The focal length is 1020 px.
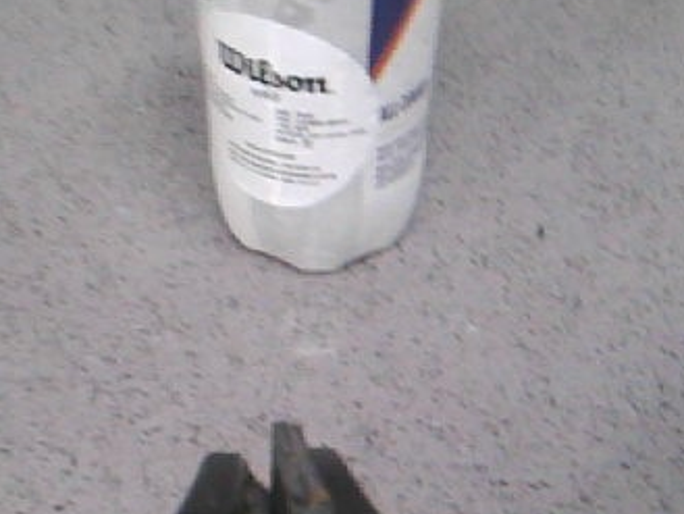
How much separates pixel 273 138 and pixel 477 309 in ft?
0.304

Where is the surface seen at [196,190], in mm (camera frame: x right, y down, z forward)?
(-55, -25, 386)

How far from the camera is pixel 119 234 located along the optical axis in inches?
14.62

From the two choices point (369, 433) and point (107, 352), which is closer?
point (369, 433)

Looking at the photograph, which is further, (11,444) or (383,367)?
(383,367)

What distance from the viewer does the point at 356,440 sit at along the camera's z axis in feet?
1.020

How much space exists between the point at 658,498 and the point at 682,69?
208 mm

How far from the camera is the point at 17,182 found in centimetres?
39.1

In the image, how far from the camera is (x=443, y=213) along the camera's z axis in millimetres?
379

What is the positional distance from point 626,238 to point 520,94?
86 mm

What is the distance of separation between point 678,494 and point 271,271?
0.148 m

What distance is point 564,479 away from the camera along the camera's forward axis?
0.303 metres

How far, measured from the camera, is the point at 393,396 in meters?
0.322

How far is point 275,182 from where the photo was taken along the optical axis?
1.064 feet

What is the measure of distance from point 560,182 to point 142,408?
0.179 m

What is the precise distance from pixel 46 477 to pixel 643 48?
304 millimetres

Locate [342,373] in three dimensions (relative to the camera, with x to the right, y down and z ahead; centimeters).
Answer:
(0.0, 3.8, 32.8)

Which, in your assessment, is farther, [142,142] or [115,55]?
[115,55]

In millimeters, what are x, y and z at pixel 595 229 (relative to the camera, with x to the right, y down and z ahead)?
(90, -9, 374)

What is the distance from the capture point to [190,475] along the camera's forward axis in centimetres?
30.2

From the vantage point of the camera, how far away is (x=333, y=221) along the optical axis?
13.21 inches

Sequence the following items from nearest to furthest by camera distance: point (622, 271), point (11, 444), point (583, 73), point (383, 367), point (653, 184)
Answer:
1. point (11, 444)
2. point (383, 367)
3. point (622, 271)
4. point (653, 184)
5. point (583, 73)

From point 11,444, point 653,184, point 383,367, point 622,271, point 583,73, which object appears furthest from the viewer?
point 583,73
